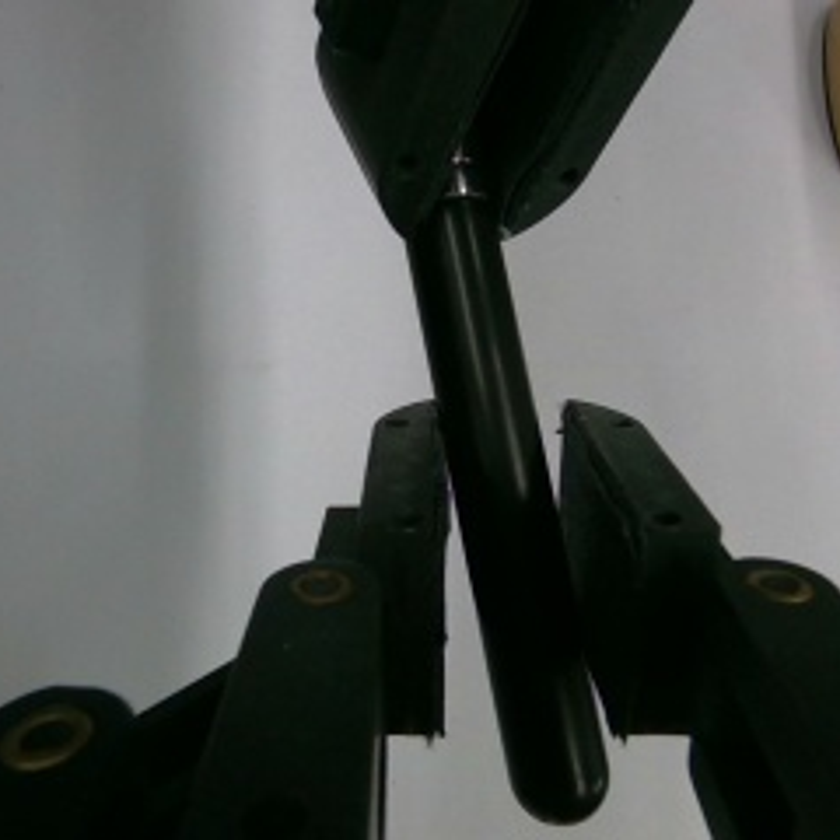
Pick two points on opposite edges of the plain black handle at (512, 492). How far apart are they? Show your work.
Real size ≈ 1.0 cm
Endpoints: (457, 503), (550, 485)
Size in the image = sqrt((550 - 457)^2 + (503 - 485)^2) = 95 px
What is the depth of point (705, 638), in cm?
6.3
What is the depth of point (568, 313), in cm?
22.0
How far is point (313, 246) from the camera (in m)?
0.188
